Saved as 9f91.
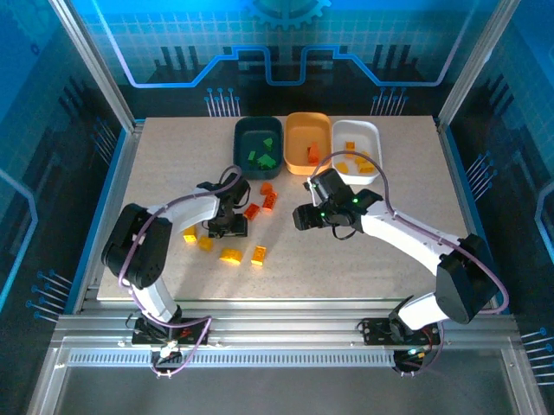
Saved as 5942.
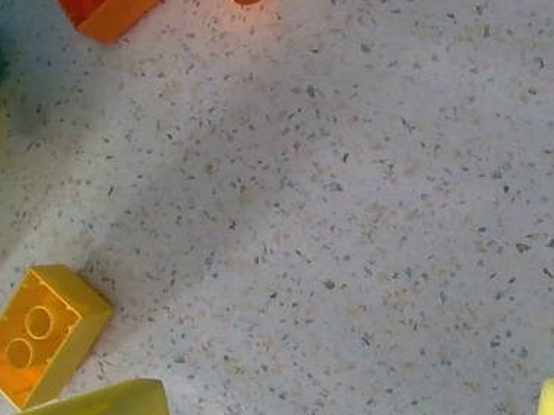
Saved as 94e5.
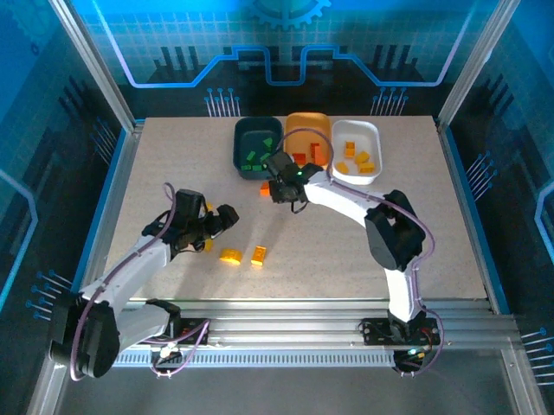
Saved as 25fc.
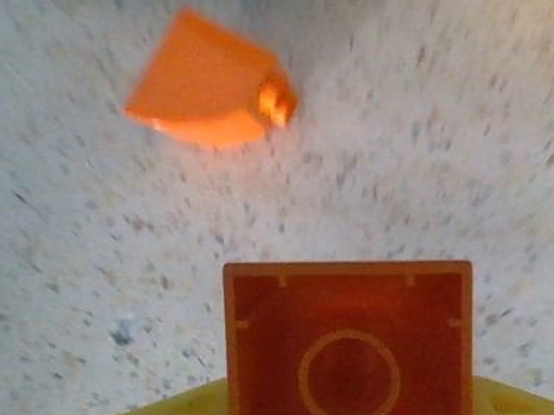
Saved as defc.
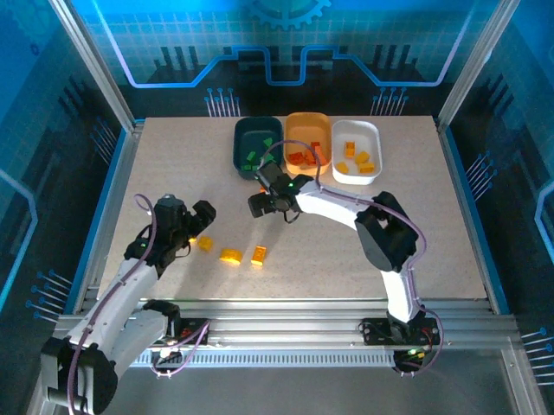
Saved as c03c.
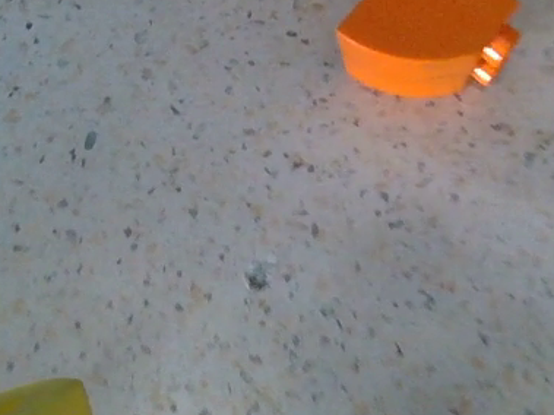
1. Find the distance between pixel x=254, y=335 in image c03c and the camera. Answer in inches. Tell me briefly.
It's about 6.3 inches away.
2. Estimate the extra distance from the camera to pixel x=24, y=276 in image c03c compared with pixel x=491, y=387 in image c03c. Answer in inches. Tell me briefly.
About 1.1 inches further away.
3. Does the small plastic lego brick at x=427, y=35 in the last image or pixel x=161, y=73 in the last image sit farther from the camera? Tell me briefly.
Pixel x=161, y=73 in the last image, I'd say.
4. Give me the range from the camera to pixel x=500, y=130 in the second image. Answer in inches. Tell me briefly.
The camera is 7.6 inches from pixel x=500, y=130 in the second image.
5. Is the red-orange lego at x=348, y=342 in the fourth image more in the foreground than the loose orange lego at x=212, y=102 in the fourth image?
Yep
